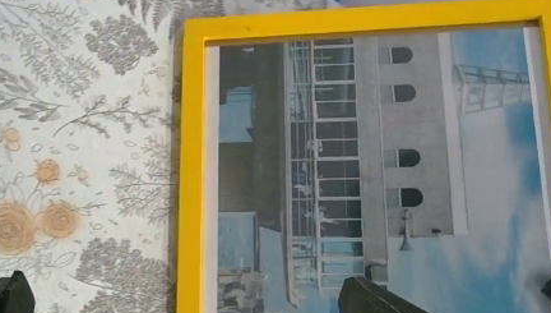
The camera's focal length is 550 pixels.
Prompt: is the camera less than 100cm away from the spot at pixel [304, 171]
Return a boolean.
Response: True

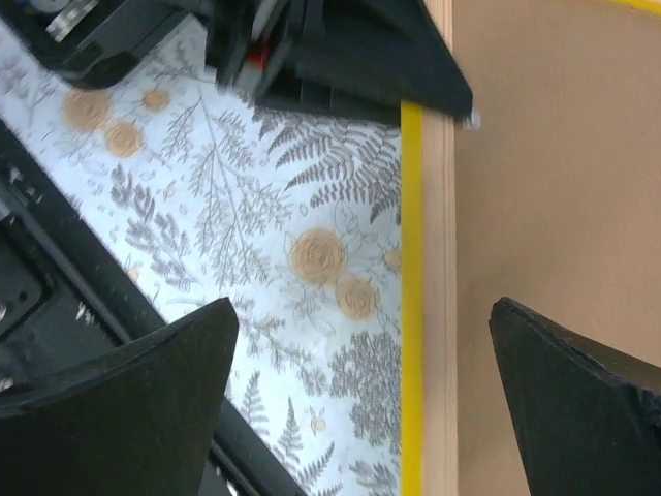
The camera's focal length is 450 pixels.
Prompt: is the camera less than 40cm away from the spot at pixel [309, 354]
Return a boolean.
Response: True

